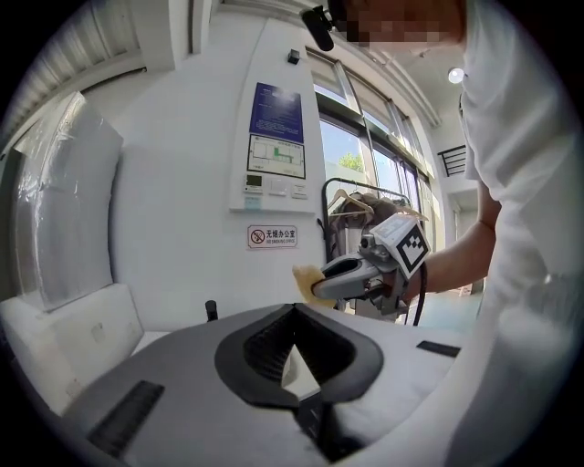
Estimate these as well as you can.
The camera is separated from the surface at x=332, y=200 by 83.5 centimetres.
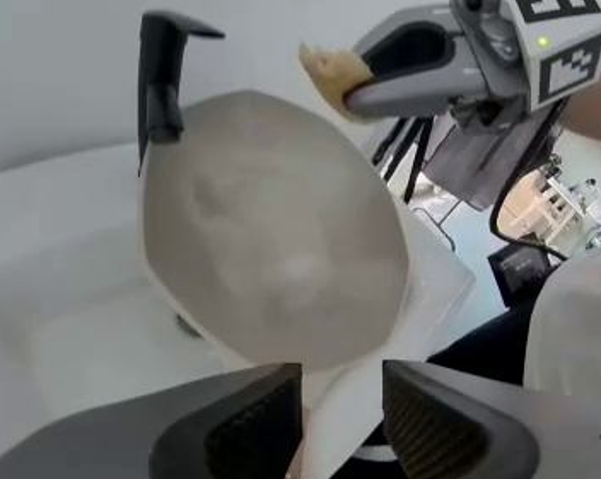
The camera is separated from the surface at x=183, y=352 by 28.3 centimetres.
